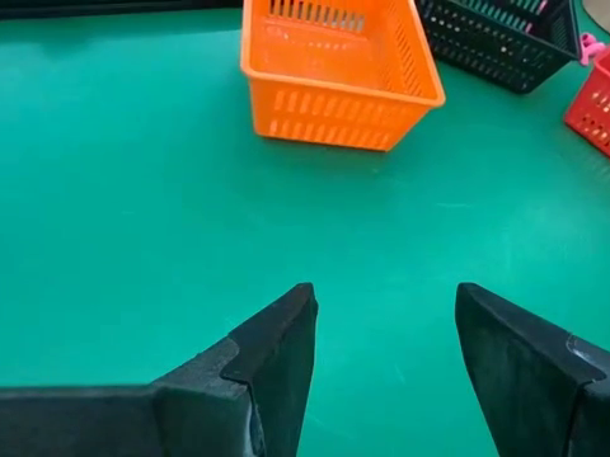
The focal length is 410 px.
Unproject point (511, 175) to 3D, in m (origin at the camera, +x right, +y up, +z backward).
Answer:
(0.154, 0.040, -0.293)

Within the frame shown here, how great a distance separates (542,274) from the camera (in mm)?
249

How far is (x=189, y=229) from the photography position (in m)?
0.221

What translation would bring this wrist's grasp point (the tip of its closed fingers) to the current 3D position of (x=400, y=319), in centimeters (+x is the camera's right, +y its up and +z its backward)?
(3.0, -2.9, -10.8)

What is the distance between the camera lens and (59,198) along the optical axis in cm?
21.6

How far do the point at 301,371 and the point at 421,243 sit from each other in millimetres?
175

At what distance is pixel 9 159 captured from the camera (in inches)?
8.78

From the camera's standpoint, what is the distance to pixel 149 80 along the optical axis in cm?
27.1

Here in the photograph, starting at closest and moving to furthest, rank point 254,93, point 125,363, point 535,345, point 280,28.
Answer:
point 535,345, point 125,363, point 254,93, point 280,28

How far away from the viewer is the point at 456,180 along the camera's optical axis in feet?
0.918

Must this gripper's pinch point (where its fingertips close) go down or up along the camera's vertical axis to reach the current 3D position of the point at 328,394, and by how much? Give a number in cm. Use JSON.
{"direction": "down", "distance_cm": 5.7}

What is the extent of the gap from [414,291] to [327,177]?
0.088 m

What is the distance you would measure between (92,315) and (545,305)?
244 mm

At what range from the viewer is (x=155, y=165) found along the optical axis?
238 mm

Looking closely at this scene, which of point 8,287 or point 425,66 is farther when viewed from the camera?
point 425,66

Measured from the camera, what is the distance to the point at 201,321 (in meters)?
0.196

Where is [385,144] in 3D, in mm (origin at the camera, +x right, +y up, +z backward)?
(53, 55, -265)

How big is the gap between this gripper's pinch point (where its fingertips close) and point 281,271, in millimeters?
115

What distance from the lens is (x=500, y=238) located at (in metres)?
0.260

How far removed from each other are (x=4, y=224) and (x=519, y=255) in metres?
0.283

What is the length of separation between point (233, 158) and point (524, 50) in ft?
0.796

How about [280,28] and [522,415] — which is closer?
[522,415]

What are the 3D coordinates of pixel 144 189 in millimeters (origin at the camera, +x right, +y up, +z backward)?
(-84, 21, -228)

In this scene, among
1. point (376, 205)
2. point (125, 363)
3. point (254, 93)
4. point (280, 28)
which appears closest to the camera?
point (125, 363)

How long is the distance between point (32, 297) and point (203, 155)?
111mm

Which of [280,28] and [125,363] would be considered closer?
[125,363]

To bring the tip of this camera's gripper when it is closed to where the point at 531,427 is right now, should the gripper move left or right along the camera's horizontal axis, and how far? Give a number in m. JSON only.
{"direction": "right", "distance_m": 0.017}
